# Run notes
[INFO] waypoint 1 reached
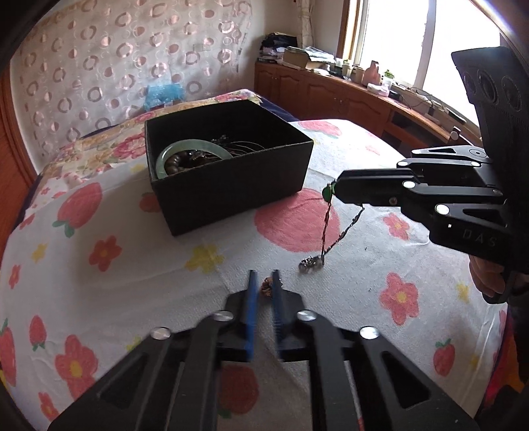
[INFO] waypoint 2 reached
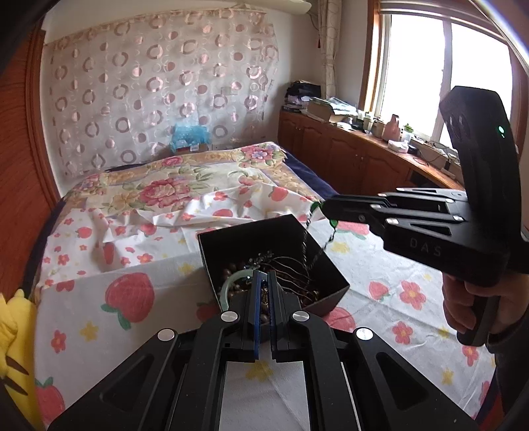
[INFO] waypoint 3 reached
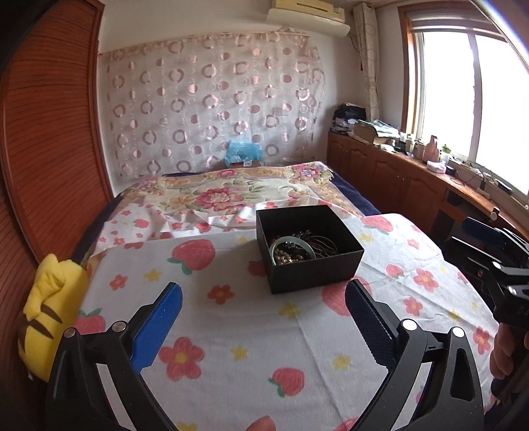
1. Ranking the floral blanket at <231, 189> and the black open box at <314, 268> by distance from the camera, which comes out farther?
Between the floral blanket at <231, 189> and the black open box at <314, 268>, the one lying at greater depth is the floral blanket.
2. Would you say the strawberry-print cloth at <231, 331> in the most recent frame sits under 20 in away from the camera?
yes
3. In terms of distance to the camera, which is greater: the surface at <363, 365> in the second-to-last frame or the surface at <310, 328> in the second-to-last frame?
Between the surface at <363, 365> in the second-to-last frame and the surface at <310, 328> in the second-to-last frame, the object deeper in the scene is the surface at <310, 328> in the second-to-last frame.
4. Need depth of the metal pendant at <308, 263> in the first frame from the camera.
From the lens, the metal pendant at <308, 263> in the first frame is about 5.8 in away.
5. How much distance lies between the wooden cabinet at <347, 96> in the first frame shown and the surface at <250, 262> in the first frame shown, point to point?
The real-world distance between the wooden cabinet at <347, 96> in the first frame shown and the surface at <250, 262> in the first frame shown is approximately 56.6 in.
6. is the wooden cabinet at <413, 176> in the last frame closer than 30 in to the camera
no
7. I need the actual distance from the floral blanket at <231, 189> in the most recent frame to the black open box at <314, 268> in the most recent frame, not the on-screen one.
Measured point to point, the floral blanket at <231, 189> in the most recent frame and the black open box at <314, 268> in the most recent frame are 40.3 in apart.
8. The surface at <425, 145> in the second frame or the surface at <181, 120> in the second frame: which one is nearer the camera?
Between the surface at <425, 145> in the second frame and the surface at <181, 120> in the second frame, the one that comes first in depth is the surface at <425, 145> in the second frame.
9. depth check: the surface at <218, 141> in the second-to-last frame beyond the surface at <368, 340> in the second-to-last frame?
yes
